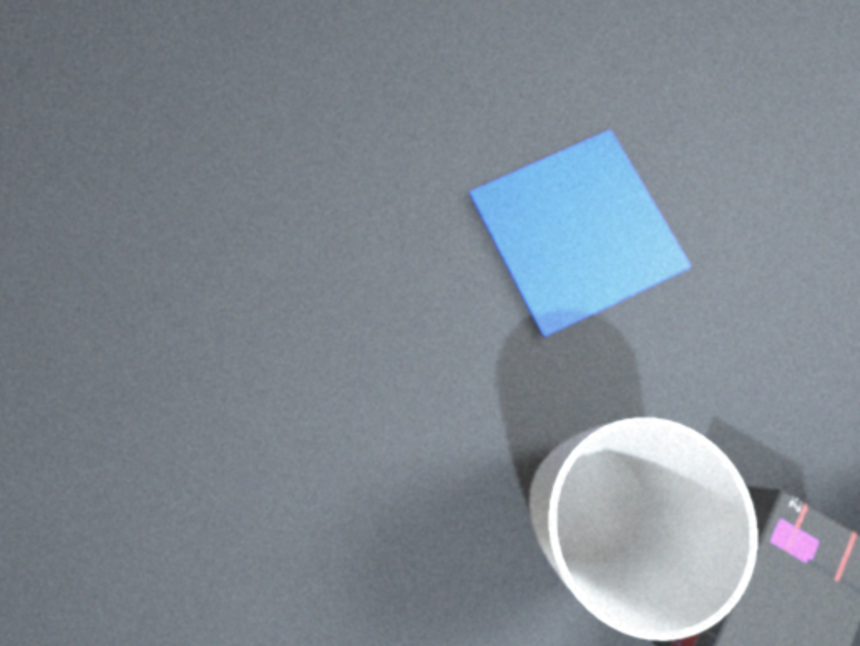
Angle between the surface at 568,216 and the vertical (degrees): 90°
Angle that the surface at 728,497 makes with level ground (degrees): 89°
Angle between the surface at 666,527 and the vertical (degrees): 6°
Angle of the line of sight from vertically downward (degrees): 10°
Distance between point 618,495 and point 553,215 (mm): 131 mm
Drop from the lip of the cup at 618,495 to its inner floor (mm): 90 mm
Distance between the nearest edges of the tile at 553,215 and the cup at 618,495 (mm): 48 mm
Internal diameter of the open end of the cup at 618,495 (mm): 60 mm
